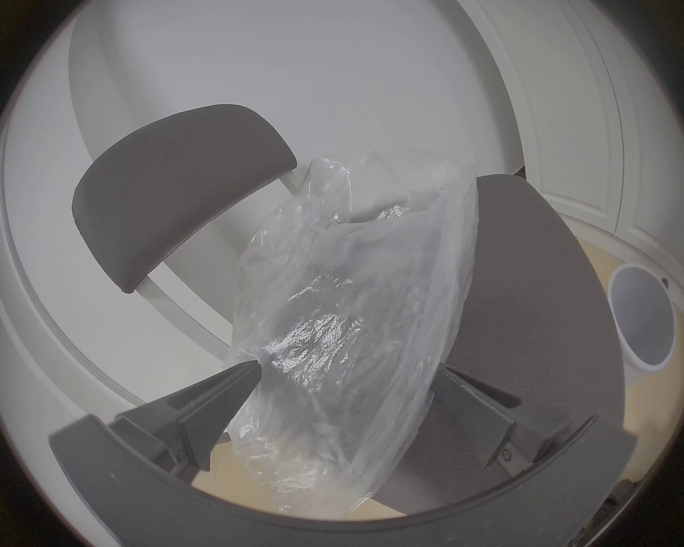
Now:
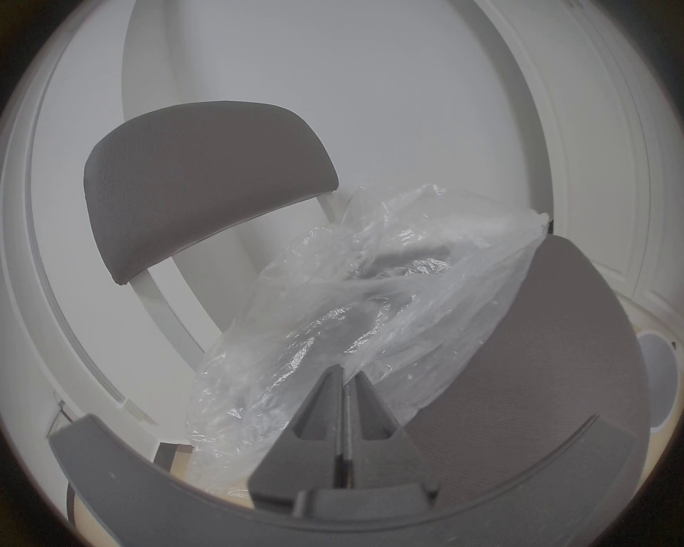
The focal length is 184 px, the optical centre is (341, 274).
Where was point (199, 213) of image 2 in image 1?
[179, 218]
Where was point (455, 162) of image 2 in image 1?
[414, 118]
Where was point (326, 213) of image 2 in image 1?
[289, 189]
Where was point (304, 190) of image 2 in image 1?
[265, 176]
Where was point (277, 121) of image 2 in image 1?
[229, 119]
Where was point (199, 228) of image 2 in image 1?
[181, 230]
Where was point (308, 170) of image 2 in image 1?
[265, 156]
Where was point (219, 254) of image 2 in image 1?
[205, 249]
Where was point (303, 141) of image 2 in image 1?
[256, 131]
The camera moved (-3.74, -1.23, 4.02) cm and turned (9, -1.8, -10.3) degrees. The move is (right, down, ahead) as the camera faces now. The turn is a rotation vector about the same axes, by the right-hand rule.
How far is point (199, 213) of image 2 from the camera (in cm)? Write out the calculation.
Same point in image 1: (179, 218)
Lens distortion: too large to triangulate
Estimated depth: about 16.1 cm
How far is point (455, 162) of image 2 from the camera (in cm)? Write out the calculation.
Same point in image 1: (414, 118)
Lens distortion: too large to triangulate
Estimated depth: about 50.8 cm
